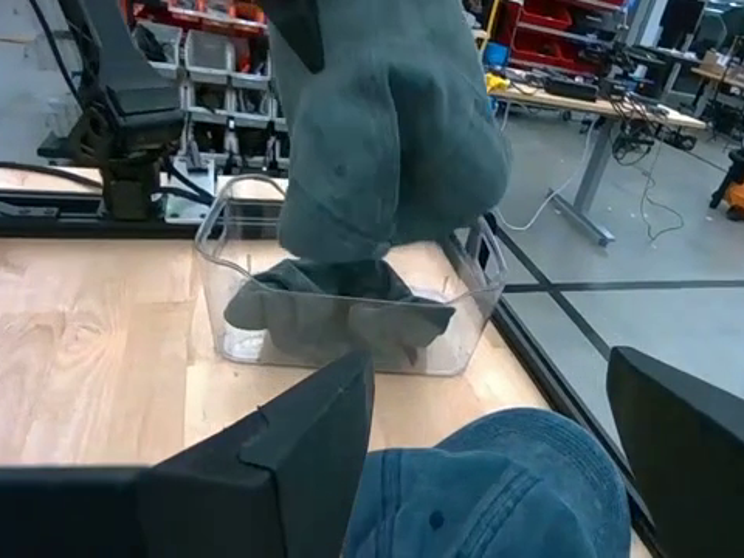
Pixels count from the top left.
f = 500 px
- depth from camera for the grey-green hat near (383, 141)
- 0.328 m.
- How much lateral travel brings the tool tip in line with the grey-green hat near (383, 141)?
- Left: 0.048 m.
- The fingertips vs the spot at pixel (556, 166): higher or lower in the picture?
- Lower.
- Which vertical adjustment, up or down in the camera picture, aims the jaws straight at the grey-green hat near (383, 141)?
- Up.
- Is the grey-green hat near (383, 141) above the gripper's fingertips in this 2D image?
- Yes.
